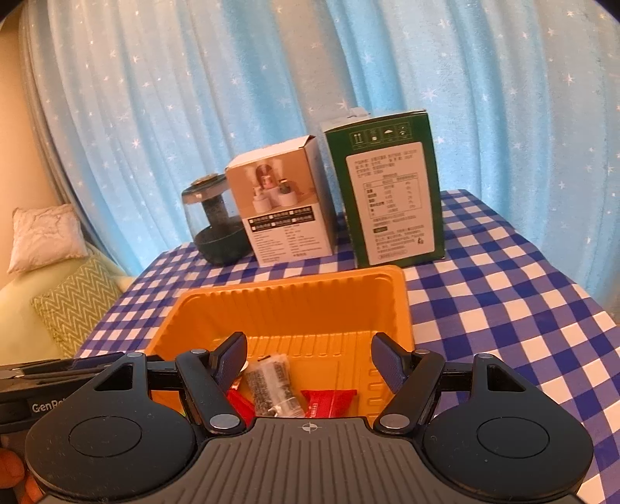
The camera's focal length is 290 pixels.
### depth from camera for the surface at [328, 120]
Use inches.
about 21.1 inches

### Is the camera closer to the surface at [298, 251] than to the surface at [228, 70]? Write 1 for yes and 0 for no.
1

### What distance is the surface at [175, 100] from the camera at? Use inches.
about 26.9 inches

